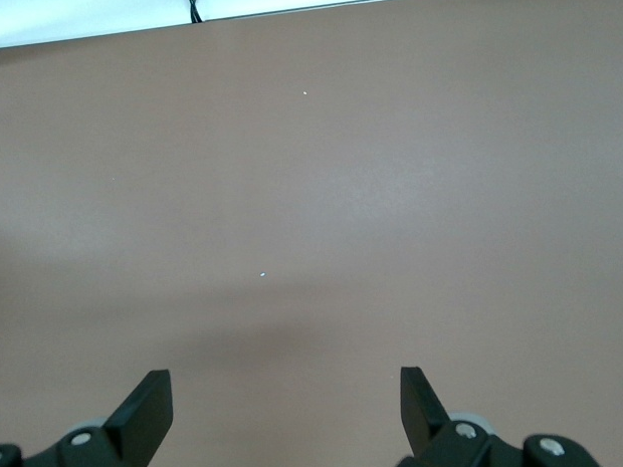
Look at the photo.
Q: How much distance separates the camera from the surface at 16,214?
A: about 64.1 cm
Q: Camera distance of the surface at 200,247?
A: about 62.6 cm
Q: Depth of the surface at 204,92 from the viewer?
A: about 62.4 cm
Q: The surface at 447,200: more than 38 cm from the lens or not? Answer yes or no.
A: yes
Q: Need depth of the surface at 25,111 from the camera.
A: about 63.9 cm
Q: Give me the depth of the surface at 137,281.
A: about 63.1 cm
